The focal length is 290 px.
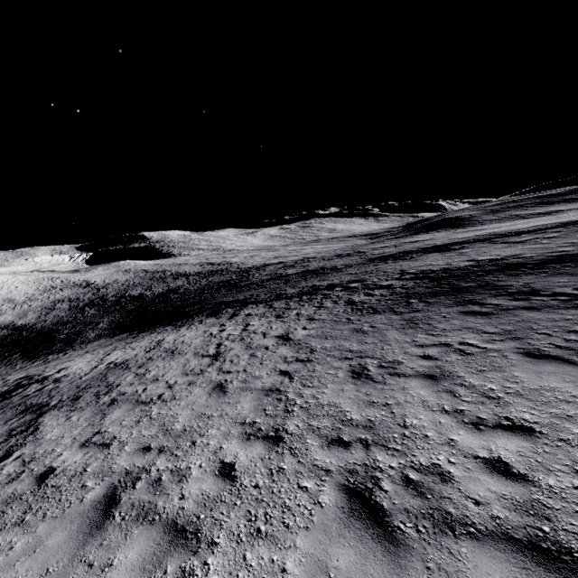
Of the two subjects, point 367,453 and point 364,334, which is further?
point 364,334

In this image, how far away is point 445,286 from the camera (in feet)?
50.4

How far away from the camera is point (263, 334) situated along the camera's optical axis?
14805 mm

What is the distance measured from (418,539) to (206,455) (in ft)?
12.5

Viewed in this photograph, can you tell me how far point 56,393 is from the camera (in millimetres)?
12500

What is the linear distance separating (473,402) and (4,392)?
22424 millimetres

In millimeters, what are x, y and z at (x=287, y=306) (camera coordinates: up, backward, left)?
(-1327, -21781, 102)

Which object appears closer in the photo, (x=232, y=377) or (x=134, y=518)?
(x=134, y=518)

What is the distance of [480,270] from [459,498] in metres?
16.4

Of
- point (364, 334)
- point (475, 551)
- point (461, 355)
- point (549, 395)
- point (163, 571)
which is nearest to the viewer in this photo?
point (475, 551)

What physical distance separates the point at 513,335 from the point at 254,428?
7.53 meters

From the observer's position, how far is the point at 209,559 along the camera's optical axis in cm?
344

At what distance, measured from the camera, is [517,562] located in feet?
9.26

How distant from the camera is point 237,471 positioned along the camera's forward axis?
4.89 metres

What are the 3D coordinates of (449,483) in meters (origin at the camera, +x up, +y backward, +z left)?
(-2.60, -3.85, -2.14)

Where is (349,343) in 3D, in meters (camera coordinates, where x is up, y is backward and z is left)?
(-1.98, -10.49, -2.18)

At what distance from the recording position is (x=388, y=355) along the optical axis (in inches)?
341

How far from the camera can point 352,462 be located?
180 inches

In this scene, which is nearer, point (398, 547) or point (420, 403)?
point (398, 547)

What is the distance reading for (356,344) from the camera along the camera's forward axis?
10227 mm

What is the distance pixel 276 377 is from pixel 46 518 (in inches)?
216

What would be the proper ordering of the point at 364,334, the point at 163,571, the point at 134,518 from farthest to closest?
1. the point at 364,334
2. the point at 134,518
3. the point at 163,571

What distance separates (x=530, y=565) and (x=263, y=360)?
8488 millimetres
